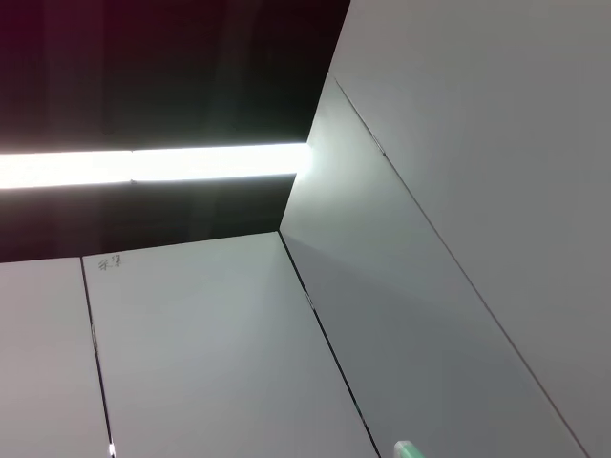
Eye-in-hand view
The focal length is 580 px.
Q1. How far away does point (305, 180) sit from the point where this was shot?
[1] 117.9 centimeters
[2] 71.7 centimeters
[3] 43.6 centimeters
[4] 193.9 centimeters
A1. 1

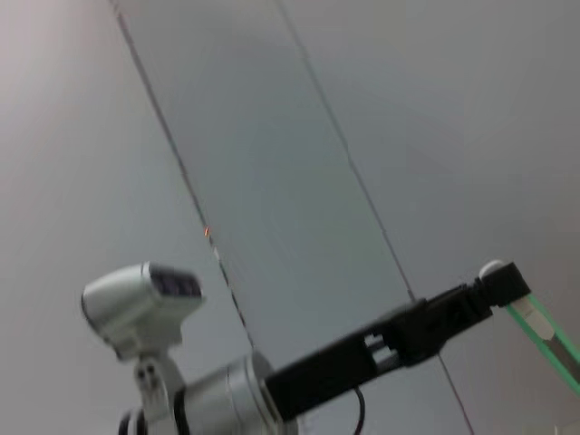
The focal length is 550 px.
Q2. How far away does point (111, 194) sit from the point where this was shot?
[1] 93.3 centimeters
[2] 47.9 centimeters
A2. 1

